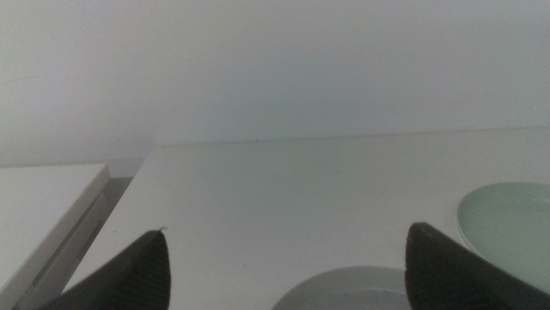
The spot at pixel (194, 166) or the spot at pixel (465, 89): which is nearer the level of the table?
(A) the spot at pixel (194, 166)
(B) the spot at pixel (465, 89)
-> (A) the spot at pixel (194, 166)
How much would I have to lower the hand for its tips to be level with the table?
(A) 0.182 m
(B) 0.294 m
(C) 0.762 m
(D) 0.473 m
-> (A) 0.182 m
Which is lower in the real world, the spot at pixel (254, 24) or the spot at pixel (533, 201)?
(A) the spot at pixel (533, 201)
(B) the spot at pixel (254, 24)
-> (A) the spot at pixel (533, 201)
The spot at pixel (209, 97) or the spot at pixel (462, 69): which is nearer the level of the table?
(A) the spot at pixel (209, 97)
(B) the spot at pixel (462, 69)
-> (A) the spot at pixel (209, 97)
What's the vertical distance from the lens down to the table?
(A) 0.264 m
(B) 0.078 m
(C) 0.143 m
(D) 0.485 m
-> (A) 0.264 m
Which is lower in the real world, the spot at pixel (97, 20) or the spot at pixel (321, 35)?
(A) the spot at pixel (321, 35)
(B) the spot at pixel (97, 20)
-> (A) the spot at pixel (321, 35)
